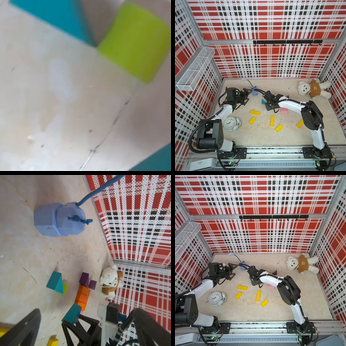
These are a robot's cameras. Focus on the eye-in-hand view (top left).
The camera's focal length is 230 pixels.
Not the pixel distance, the real one: how far is the spot at <82, 91> from the lime-green stub near <137, 41> (cm)? No need to be exact. Tell me briefly. Answer: approx 4 centimetres
What's the z-distance of the lime-green stub near <137, 41> from the camera (cm)? No need to be exact. Answer in a sentence. Answer: The lime-green stub near <137, 41> sits about 11 centimetres away.
Which is further into the scene, the spot at <82, 91> or the spot at <69, 22>? Tell me briefly. Answer: the spot at <82, 91>
Please estimate how far the spot at <123, 12> lies from the spot at <121, 143>. Report lengths in cm. No need to be exact. Tell me briefly. Answer: approx 7 centimetres
